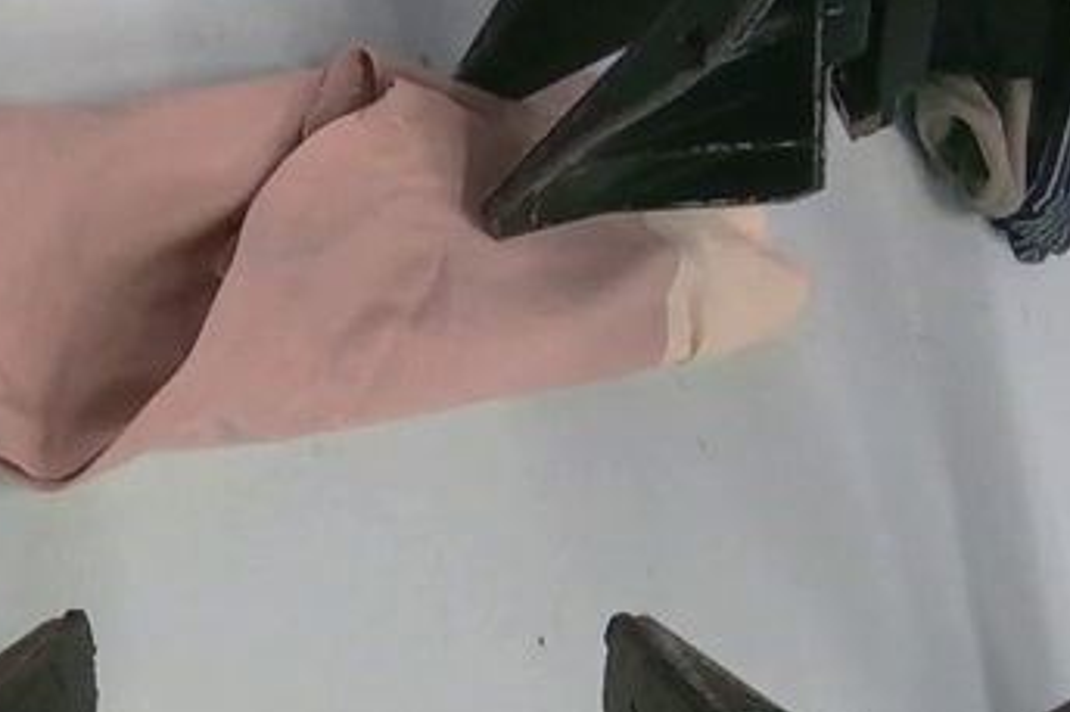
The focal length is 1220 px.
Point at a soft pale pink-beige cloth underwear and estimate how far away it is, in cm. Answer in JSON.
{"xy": [247, 259], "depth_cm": 25.4}
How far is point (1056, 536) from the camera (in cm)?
54.2
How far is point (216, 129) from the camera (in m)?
0.27
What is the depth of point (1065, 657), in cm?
53.4
